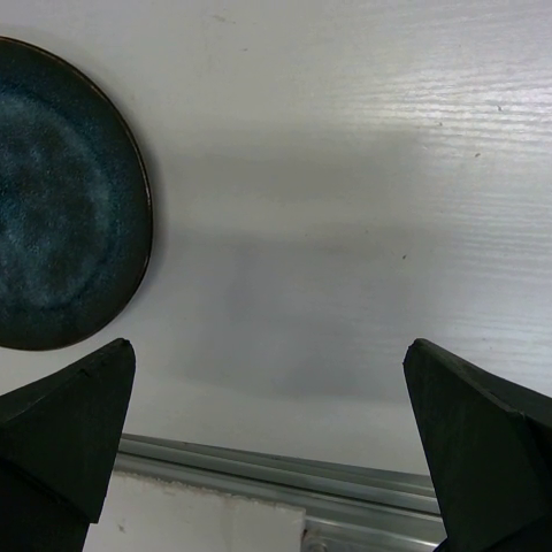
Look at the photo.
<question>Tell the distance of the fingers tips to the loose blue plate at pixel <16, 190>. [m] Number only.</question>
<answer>0.184</answer>
